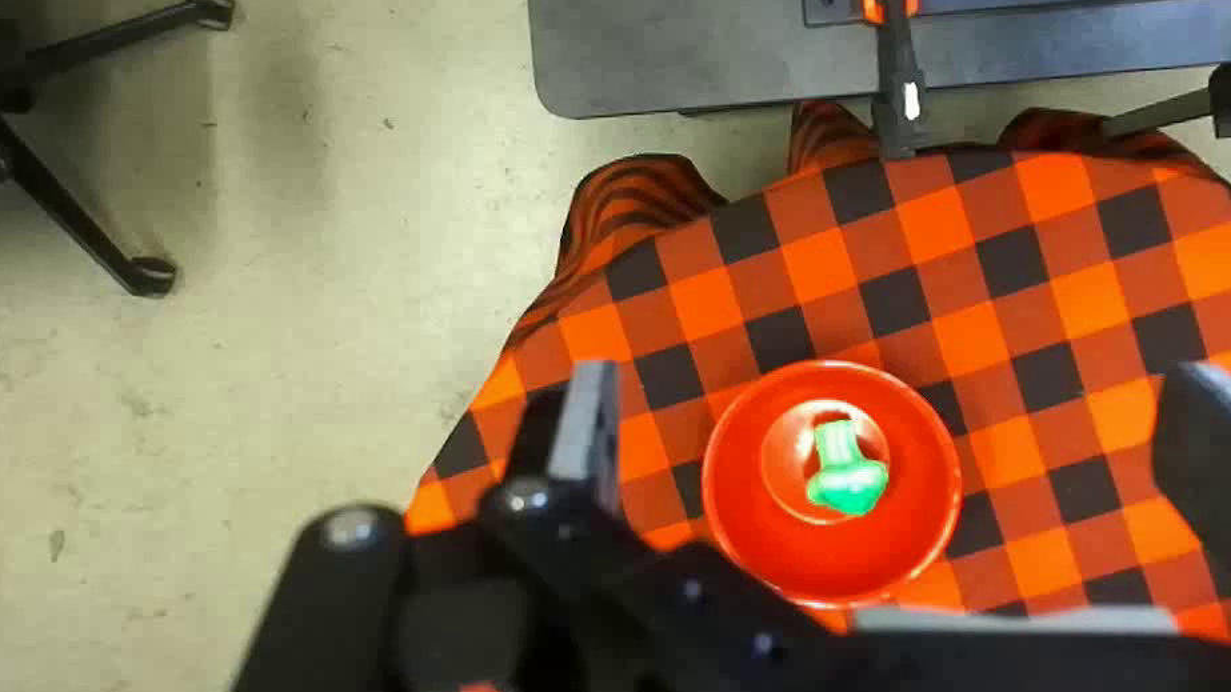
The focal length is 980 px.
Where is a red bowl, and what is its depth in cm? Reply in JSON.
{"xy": [836, 560], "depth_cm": 66.6}
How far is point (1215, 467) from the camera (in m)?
0.14
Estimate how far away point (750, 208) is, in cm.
67.9
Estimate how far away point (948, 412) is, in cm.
67.5
